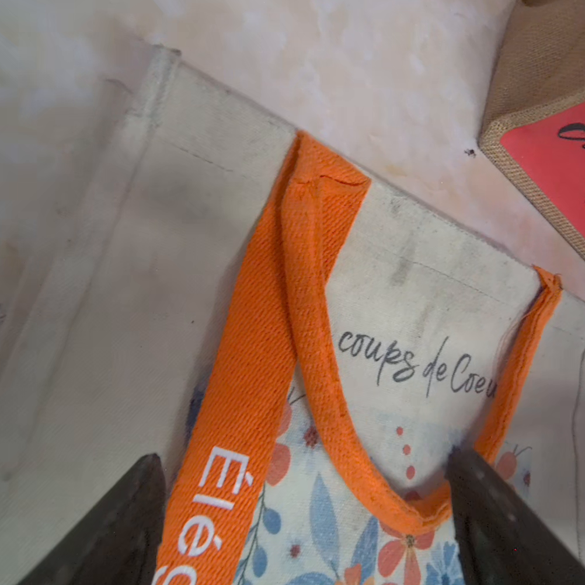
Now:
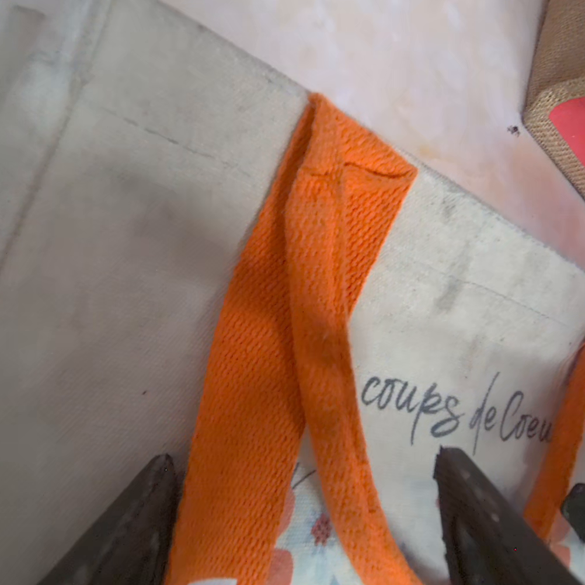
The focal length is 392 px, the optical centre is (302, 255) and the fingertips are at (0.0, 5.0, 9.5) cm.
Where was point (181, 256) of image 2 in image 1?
[213, 234]
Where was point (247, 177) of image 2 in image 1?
[256, 185]
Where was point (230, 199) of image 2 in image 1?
[245, 199]
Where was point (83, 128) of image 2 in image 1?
[155, 154]
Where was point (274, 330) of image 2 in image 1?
[274, 290]
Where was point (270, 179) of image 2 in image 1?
[271, 186]
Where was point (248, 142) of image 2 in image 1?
[257, 162]
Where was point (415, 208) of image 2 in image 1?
[372, 207]
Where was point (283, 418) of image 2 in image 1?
[281, 353]
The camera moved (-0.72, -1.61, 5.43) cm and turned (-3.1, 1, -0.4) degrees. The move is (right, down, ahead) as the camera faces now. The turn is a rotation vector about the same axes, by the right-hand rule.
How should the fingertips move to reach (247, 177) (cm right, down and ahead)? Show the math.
Same point in image 1: (256, 185)
Lens distortion: small, but non-square pixels can throw off triangulation
Depth by eye ≈ 10.9 cm
Right of the camera ≈ -1.5 cm
Down from the camera ≈ -2.0 cm
Offset = (right, down, depth) − fingertips = (-1.5, -2.0, 10.9) − (0.0, 5.0, 9.5) = (-1.5, -7.0, 1.4) cm
Between the fingers? no
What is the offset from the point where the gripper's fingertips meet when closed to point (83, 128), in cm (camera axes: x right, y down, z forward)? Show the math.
Same point in image 1: (155, 154)
Lens distortion: small
With the camera's turn undone = (155, 154) rotated by (3.1, -1, 0.4) degrees = (146, 129)
Parallax in x = 146 − 83 = 63 px
Pixels from centre = 146 − 302 = -156 px
Depth = (focal length × move right − pixels from centre × move ahead) / parallax = (392 × (-0.72) − (-156) × 5.43) / 63 = (-282.24 − (-847.08)) / 63 = 564.84 / 63 = 9.0 cm
Right of the camera ≈ -5.0 cm
Down from the camera ≈ -2.7 cm
Offset = (right, down, depth) − fingertips = (-5.0, -2.7, 9.0) − (0.0, 5.0, 9.5) = (-5.0, -7.7, -0.5) cm
Between the fingers? no
